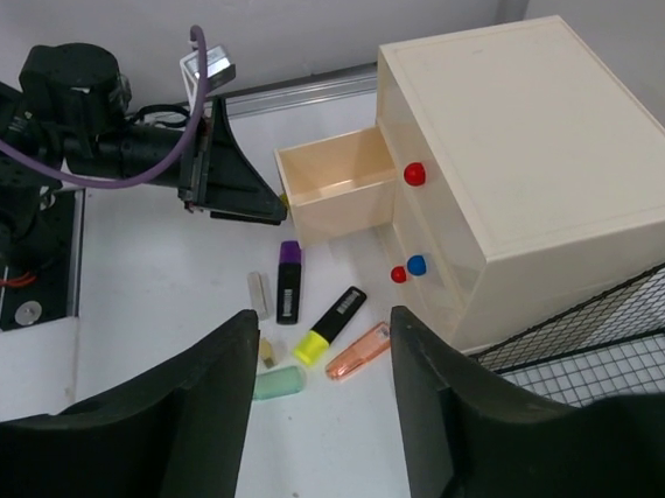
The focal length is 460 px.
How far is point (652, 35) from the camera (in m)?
0.54
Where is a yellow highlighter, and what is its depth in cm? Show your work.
Pixel: (334, 320)
Edge pixels: (301, 359), (359, 289)
Apparent span = √((359 − 301)² + (359 − 289)²) = 91 px
Physical span ≈ 10.2 cm
Depth = focal length × physical span ÷ apparent span = 460 × 10.2 ÷ 91 = 51.6 cm
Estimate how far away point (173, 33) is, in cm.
70.8
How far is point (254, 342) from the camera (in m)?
0.14
